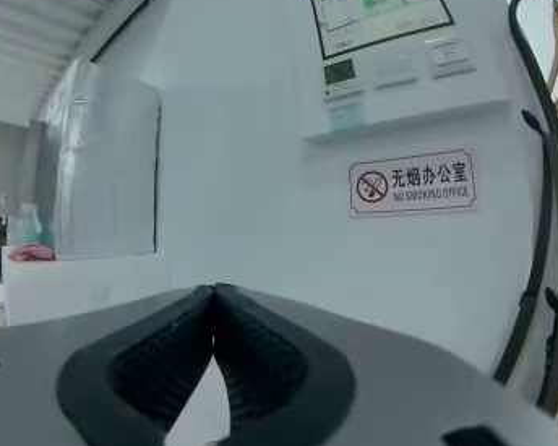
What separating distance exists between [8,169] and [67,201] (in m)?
0.517

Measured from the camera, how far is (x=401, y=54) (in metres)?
0.424

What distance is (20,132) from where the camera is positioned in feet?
2.076

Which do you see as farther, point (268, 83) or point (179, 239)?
point (179, 239)

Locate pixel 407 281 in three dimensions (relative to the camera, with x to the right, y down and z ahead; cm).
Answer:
(26.4, 12.5, 50.5)

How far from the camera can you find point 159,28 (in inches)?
33.93

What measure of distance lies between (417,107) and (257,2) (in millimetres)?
634

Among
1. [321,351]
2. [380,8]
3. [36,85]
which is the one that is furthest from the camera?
[36,85]

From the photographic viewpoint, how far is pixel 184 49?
2.555 feet

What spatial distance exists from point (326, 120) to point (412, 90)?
0.189m

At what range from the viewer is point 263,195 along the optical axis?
64.8 cm

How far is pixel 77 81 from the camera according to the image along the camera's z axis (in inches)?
20.54

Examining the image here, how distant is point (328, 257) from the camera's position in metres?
0.580

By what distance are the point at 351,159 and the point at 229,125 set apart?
1.236ft

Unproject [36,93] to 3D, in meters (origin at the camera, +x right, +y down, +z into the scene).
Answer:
(-2.835, -1.417, 1.691)

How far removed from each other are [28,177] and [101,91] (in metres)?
0.546

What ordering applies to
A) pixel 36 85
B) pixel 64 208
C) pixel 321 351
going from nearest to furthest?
pixel 321 351 → pixel 64 208 → pixel 36 85

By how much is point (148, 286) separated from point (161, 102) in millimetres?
727

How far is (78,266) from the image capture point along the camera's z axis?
0.551 meters

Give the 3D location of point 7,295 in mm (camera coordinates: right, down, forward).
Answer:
(-638, 234, 380)

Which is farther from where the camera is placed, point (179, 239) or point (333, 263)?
point (179, 239)

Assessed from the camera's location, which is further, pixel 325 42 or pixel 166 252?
pixel 166 252

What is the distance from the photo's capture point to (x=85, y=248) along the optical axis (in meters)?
0.617
